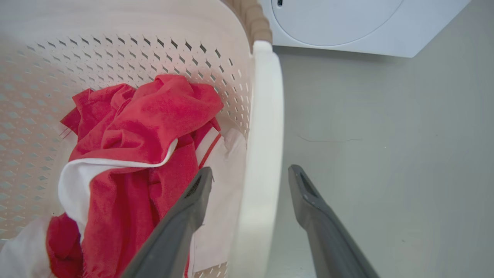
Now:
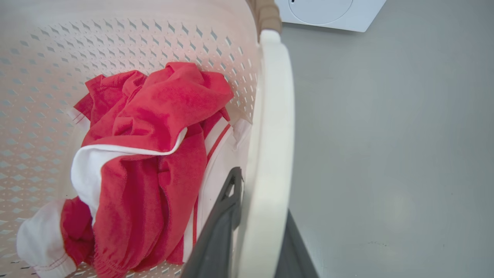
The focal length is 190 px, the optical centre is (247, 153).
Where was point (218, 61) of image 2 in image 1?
[207, 73]
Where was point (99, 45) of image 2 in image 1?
[87, 60]
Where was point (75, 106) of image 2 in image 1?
[61, 121]
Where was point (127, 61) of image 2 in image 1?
[116, 75]
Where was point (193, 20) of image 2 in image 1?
[182, 34]
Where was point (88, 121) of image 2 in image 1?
[76, 135]
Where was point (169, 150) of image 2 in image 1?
[159, 161]
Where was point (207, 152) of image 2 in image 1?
[198, 162]
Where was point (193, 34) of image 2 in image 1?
[182, 47]
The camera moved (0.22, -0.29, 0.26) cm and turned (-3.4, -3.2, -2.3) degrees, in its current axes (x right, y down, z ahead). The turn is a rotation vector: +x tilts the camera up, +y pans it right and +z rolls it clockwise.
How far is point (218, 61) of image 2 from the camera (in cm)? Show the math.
In image 1: (207, 73)
Lens distortion: small
Corrected for the turn = (207, 73) rotated by (3.4, 3.2, 2.3) degrees = (221, 59)
Shift in x = 221 - 218 = 3 px, too small to triangulate
Depth ~ 17.0 cm
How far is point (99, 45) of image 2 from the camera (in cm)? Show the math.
In image 1: (87, 60)
Lens distortion: too large to triangulate
Depth ~ 18.6 cm
